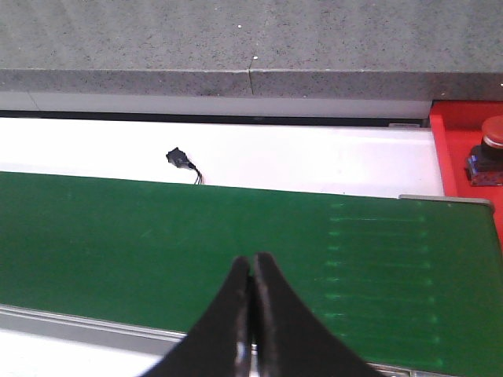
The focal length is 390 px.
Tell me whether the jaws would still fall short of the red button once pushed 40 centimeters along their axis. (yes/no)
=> no
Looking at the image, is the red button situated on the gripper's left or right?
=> right
